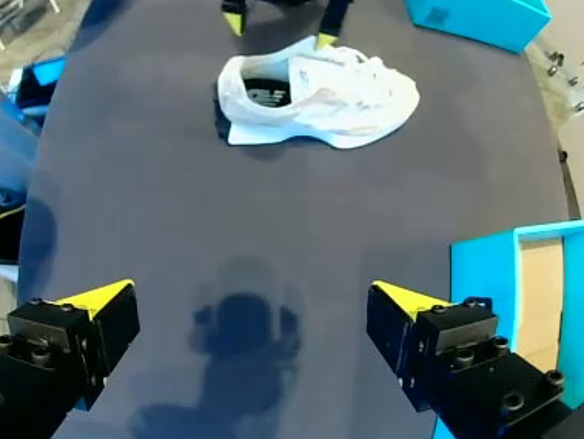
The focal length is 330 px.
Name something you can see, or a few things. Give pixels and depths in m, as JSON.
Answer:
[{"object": "shoe", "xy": [319, 97], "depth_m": 0.345}]

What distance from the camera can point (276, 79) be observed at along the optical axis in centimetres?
40.4

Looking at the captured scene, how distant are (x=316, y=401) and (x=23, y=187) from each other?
93.2 cm

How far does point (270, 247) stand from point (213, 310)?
11.0cm

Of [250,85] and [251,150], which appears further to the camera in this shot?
[251,150]

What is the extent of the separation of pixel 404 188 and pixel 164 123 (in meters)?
0.360

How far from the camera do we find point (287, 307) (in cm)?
40.7

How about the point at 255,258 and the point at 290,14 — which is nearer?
the point at 255,258

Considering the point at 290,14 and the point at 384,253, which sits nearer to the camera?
the point at 384,253

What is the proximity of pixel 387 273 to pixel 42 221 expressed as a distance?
0.503m

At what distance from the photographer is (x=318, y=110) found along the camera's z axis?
0.367m

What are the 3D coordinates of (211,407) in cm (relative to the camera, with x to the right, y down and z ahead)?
(-9.7, 25.6, 37.4)

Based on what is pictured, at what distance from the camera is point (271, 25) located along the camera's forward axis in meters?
0.471

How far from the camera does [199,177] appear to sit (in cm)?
41.9

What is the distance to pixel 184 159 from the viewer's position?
1.379 feet

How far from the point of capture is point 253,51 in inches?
18.06

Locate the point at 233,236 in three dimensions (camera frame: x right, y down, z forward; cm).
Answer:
(-7.5, 2.2, 41.3)

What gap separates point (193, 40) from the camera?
0.450 m
